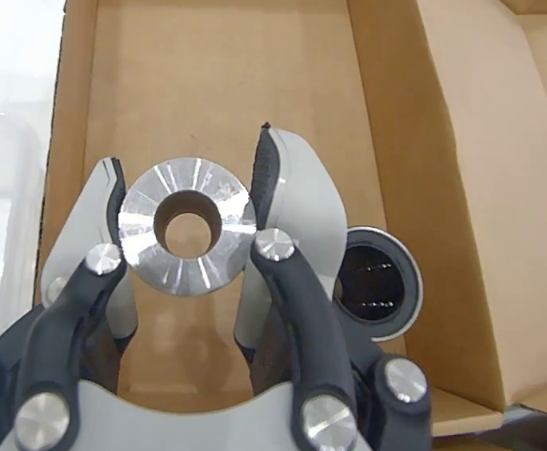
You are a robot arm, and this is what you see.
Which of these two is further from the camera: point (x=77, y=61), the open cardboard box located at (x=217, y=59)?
The open cardboard box located at (x=217, y=59).
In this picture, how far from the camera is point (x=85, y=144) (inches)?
9.0 inches.
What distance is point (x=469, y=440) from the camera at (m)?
0.218 metres.
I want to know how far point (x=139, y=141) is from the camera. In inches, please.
9.6 inches.
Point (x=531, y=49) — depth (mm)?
376 millimetres.
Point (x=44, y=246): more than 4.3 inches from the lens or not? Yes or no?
Yes.
